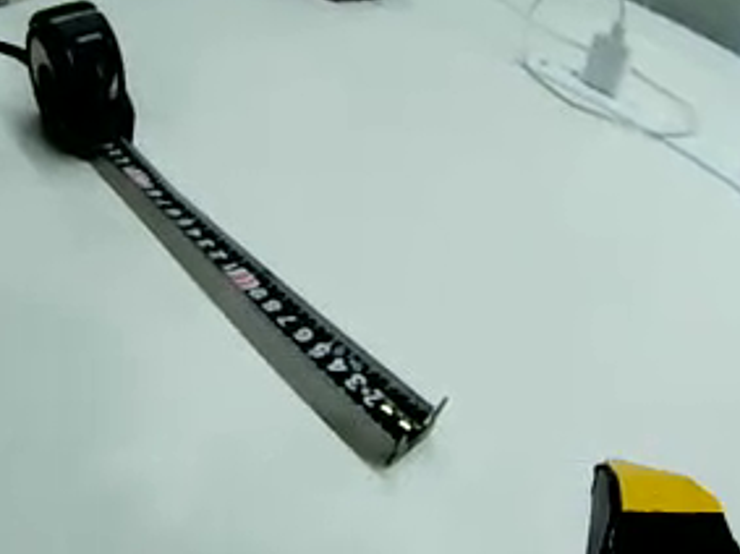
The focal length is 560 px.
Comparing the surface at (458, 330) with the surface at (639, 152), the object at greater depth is the surface at (639, 152).
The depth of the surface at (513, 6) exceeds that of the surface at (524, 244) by 0.337 meters.
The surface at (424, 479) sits 0.197 meters from the camera.
